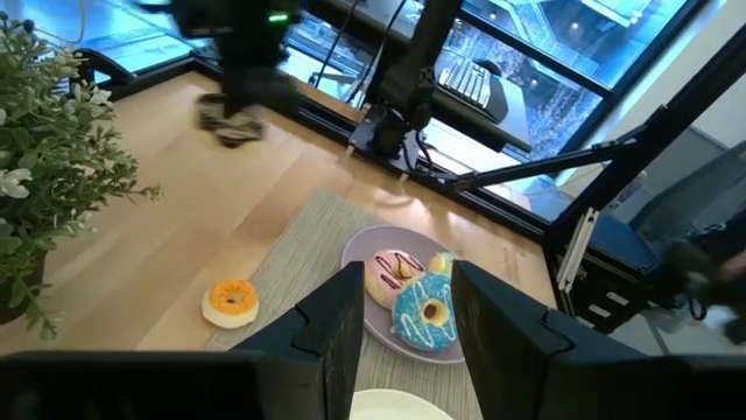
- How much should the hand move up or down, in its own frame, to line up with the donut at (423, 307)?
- Go 177 millimeters down.
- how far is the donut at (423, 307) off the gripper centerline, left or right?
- Roughly 40 millimeters to the right for the donut at (423, 307).
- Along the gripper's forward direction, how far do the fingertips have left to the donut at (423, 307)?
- Close to 250 millimeters.
